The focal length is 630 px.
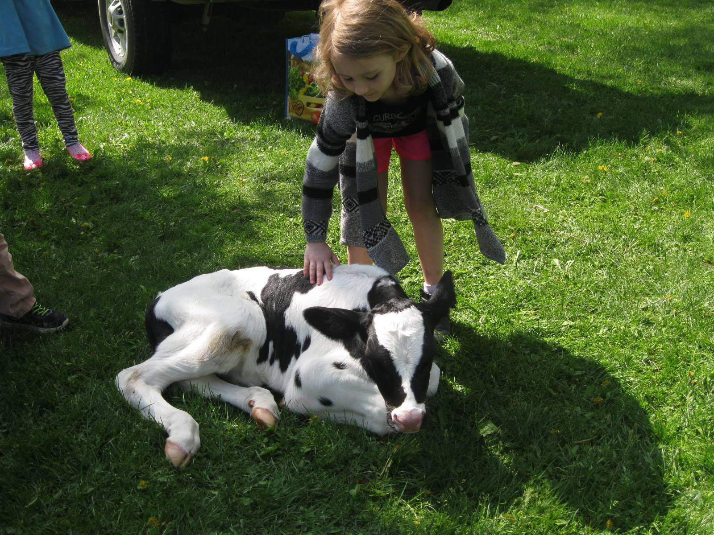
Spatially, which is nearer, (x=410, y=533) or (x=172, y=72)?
(x=410, y=533)

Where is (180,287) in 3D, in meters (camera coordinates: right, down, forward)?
(-0.93, 0.10, 3.29)

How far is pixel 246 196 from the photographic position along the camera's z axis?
5148 millimetres

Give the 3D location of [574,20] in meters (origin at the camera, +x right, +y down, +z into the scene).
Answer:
(3.58, -4.06, 10.26)

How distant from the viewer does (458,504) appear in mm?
2506

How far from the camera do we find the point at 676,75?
7.79 meters

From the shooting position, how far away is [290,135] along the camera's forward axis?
604 cm

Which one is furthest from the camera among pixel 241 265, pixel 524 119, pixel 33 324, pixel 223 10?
pixel 223 10

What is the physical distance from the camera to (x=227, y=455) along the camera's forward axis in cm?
271

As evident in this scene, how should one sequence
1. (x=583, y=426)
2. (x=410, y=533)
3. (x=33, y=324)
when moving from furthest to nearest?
(x=33, y=324)
(x=583, y=426)
(x=410, y=533)

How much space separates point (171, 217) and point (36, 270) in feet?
3.51

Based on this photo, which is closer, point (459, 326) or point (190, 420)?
point (190, 420)

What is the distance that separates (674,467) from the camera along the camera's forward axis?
267cm

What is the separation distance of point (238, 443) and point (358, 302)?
2.75 feet

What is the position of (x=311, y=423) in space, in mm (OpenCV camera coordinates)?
(-209, 716, 2861)

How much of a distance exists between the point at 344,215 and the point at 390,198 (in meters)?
1.65

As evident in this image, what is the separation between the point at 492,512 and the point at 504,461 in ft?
0.89

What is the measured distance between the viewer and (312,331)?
306cm

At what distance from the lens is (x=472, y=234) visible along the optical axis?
4602mm

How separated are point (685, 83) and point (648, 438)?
6120 millimetres

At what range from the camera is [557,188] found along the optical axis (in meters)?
5.23

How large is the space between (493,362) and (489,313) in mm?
532

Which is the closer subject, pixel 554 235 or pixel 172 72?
pixel 554 235
